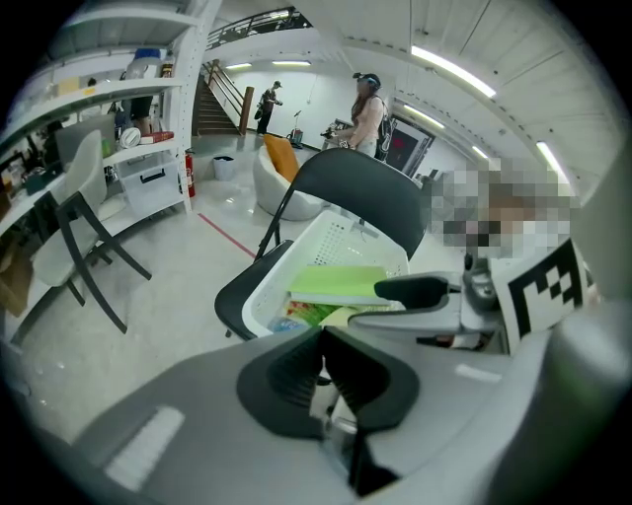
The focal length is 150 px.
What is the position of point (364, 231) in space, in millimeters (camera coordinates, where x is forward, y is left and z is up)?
(402, -122, 58)

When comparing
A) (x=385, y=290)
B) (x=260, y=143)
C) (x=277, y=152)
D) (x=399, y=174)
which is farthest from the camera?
(x=260, y=143)

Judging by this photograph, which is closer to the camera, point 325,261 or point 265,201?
point 325,261

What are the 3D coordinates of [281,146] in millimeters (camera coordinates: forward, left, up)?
(1213, 367, 1003)

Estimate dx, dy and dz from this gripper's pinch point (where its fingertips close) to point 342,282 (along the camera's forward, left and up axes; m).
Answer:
(0.252, -0.045, -0.022)

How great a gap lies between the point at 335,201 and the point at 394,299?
0.34 metres

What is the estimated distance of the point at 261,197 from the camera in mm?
1265

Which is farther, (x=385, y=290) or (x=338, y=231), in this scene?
(x=338, y=231)

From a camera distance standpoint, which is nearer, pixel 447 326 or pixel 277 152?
pixel 447 326

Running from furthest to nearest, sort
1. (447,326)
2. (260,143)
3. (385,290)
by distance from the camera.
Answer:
1. (260,143)
2. (385,290)
3. (447,326)

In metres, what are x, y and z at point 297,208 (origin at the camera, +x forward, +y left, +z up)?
(1.282, 0.204, 0.387)

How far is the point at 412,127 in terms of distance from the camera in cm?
399.0

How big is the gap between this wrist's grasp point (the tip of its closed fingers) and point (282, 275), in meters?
0.16

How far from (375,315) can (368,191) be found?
38.2 cm

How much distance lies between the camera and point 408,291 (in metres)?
0.17

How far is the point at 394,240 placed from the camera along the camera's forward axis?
41.7 centimetres

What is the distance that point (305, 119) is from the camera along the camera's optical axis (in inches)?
127.92

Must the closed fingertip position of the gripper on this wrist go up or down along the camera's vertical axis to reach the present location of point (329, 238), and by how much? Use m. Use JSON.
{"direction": "up", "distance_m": 0.095}

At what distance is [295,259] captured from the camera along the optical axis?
11.90 inches

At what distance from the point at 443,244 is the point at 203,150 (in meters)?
5.07

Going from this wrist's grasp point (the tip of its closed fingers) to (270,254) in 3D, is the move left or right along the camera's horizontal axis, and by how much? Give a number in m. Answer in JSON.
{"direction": "left", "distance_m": 0.182}

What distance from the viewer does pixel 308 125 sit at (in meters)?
3.32

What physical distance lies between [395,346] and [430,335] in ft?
0.16

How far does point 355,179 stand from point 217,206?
1.35 meters

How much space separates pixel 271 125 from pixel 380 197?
5.17 m

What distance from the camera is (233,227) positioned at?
3.609ft

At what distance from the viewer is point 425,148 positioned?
13.698ft
